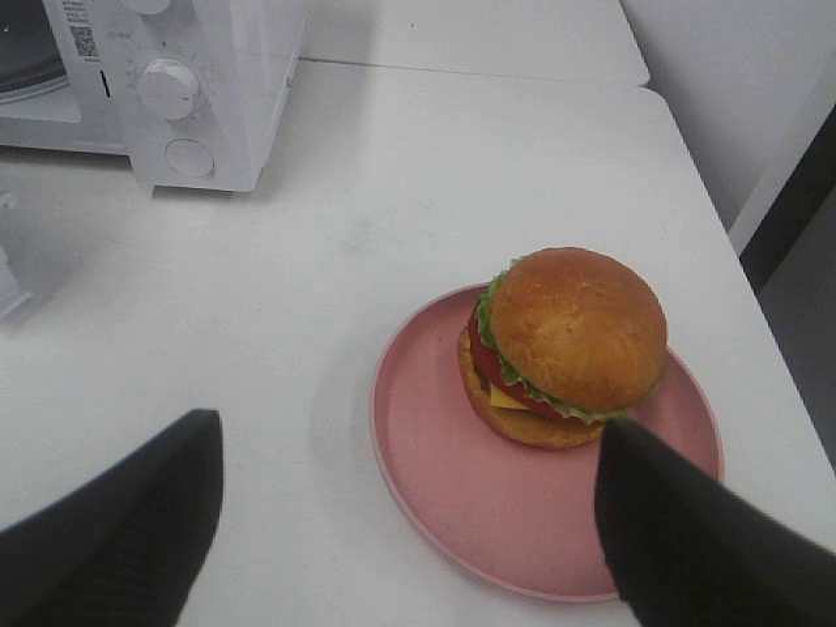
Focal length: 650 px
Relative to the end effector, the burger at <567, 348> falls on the right.
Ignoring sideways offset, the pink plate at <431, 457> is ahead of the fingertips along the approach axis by 20.6 centimeters.
